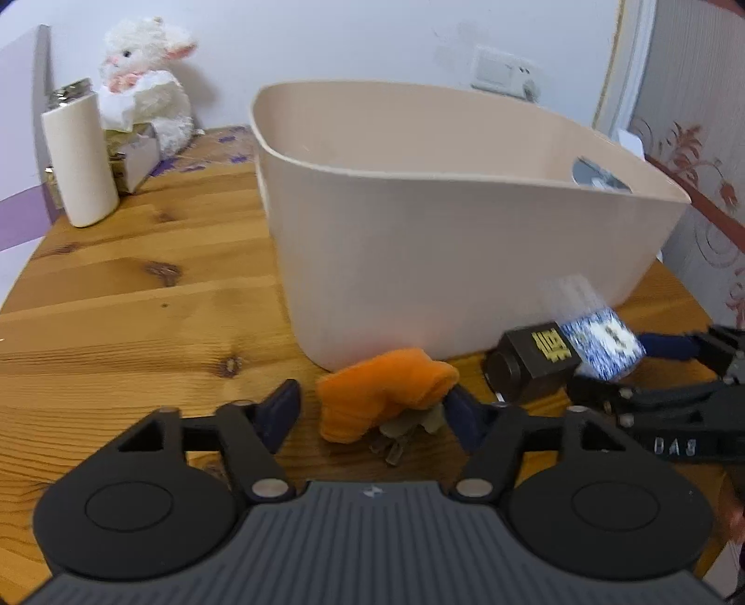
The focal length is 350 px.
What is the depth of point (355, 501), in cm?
5.6
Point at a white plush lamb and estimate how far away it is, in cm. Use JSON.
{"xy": [138, 91], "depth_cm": 30.3}
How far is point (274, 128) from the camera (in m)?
0.229
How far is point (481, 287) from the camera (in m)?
0.142
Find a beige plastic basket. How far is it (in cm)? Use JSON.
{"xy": [423, 213], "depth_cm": 10.4}
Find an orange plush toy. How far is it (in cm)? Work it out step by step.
Pixel: (368, 393)
Endpoints: (320, 415), (451, 365)
Size in pixels = sqrt((451 - 320)^2 + (415 - 365)^2) = 140 px
Actual size ≈ 6.1 cm
Depth = focal length * actual size / size in pixels = 350 * 6.1 / 140 = 15.2 cm
